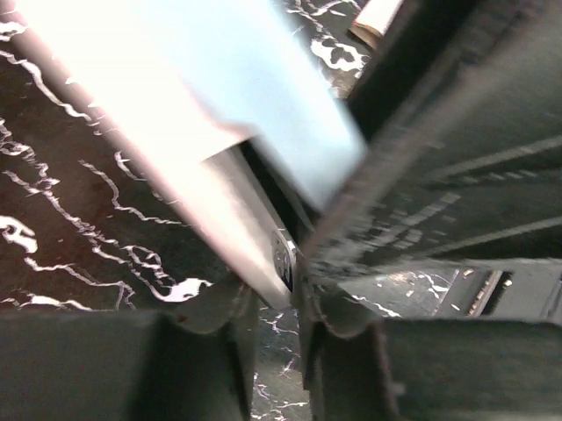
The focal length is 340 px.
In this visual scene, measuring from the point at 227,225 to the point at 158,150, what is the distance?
0.079 ft

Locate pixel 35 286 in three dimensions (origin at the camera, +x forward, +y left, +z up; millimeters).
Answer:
(231, 168, -50)

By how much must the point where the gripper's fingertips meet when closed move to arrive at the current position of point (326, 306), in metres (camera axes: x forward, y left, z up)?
(-0.064, -0.013, -0.004)

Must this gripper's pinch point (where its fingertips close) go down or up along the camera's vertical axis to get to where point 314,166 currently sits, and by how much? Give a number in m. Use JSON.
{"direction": "up", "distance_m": 0.030}

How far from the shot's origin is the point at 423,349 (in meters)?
0.03

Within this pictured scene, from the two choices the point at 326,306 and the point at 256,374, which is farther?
the point at 256,374

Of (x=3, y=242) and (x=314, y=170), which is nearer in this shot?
(x=314, y=170)

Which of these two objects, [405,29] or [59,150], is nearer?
[405,29]

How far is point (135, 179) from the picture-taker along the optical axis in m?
0.24

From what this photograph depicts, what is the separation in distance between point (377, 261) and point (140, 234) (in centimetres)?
20.3

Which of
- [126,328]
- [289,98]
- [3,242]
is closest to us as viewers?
[126,328]

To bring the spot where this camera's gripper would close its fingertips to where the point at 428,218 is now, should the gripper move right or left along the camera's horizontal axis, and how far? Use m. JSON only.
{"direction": "right", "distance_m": 0.033}

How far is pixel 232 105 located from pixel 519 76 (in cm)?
4.9

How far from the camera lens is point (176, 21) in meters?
0.06

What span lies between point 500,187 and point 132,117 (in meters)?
0.07

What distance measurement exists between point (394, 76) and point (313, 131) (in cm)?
3.2

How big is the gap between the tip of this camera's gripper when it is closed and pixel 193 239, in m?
0.12

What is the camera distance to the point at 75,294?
0.769ft

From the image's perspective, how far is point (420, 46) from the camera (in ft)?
0.28

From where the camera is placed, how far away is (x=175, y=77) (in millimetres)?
64

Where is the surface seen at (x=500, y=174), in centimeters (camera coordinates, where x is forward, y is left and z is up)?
(6.4, -4.1, 0.7)

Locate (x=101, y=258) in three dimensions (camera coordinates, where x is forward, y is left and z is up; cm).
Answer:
(23.9, 12.7, -3.1)

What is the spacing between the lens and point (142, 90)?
0.06 meters

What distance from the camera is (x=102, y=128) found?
0.800 feet

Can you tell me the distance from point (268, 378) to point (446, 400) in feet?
0.81

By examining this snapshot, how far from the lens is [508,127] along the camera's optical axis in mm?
57

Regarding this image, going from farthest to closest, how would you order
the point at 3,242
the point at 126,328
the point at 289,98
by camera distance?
the point at 3,242
the point at 289,98
the point at 126,328
